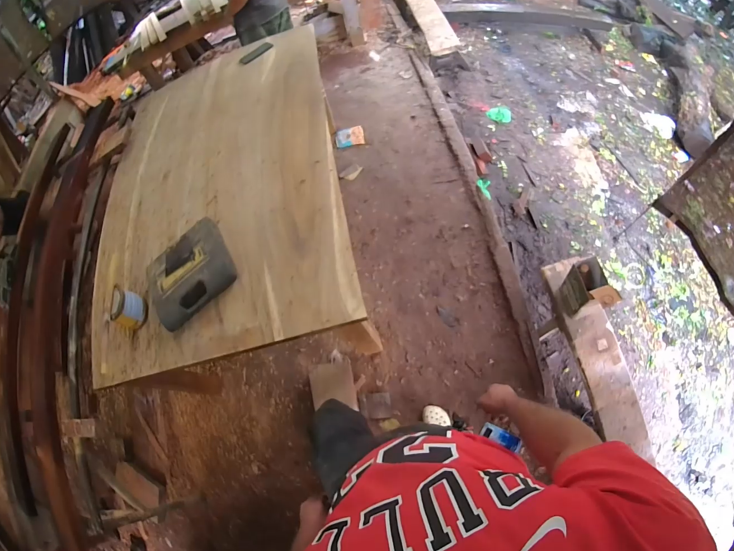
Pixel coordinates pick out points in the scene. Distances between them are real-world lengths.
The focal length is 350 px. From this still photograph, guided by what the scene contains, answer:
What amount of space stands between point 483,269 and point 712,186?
6.791 ft

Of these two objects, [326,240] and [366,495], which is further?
[326,240]

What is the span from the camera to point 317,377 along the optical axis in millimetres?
1405

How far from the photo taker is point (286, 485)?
1.322 meters

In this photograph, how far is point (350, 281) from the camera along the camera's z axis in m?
0.840

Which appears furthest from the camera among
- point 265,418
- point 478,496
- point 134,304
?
point 265,418

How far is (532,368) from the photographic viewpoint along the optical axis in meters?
1.338

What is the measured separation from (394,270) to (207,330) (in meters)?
0.963

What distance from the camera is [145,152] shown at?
3.735ft

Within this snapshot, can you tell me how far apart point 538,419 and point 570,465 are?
7.04 inches

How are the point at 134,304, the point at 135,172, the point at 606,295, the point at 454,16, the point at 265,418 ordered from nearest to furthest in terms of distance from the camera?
the point at 134,304 → the point at 606,295 → the point at 135,172 → the point at 265,418 → the point at 454,16

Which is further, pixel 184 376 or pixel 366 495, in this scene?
pixel 184 376

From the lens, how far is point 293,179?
0.969 m

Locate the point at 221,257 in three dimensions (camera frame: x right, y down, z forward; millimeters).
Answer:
(-373, -50, 827)

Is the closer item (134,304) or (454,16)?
(134,304)

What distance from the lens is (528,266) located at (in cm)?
168.6

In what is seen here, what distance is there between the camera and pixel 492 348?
4.682 ft

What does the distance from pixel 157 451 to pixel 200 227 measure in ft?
4.309

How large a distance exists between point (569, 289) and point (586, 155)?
1.206m

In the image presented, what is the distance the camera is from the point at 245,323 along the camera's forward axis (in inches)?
33.47

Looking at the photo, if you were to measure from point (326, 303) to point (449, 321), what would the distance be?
83.6 cm

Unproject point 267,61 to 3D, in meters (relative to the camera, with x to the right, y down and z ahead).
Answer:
(-0.459, -0.907, 1.229)

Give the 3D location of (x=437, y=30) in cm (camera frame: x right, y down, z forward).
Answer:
(38.8, -161.8, 181.0)
